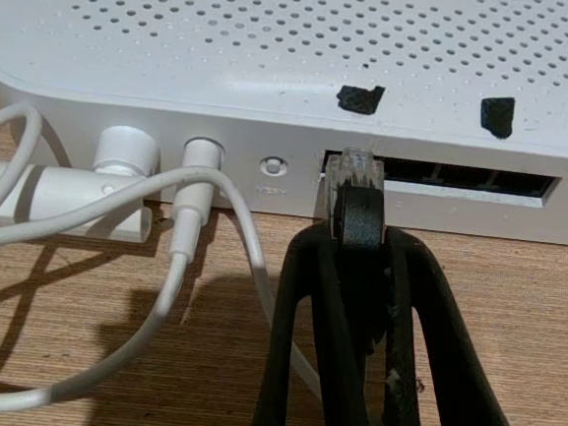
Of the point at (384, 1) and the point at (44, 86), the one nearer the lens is the point at (44, 86).
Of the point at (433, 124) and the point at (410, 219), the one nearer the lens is the point at (433, 124).
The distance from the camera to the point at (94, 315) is 14.4cm.
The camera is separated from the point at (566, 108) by 14.6cm.
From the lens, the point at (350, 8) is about 15.9cm away.
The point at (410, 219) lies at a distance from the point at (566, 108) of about 4.5cm.
